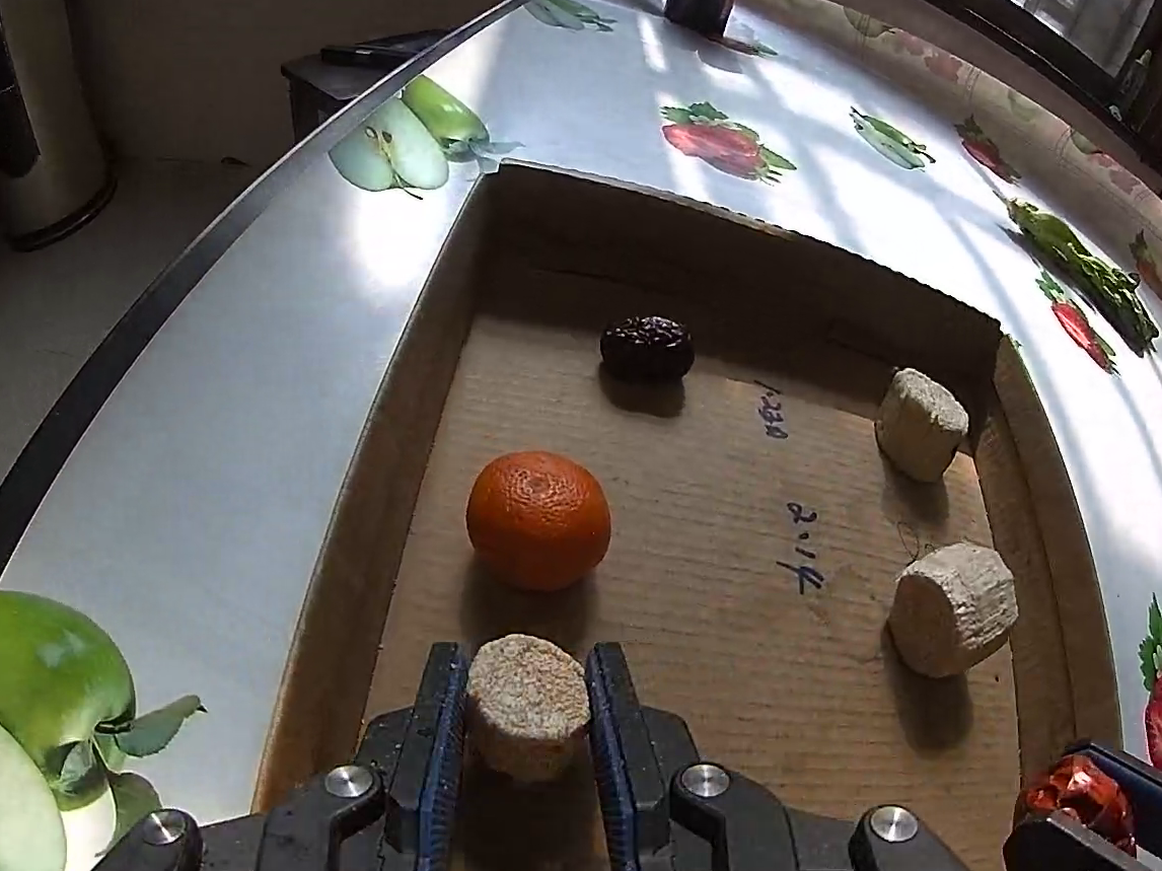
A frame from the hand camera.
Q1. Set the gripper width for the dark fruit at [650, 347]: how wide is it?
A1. The dark fruit at [650, 347]: about 19 millimetres.

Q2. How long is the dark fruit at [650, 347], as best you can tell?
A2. Roughly 27 millimetres.

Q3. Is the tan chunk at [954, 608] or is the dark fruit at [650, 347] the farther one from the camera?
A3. The dark fruit lies farther out.

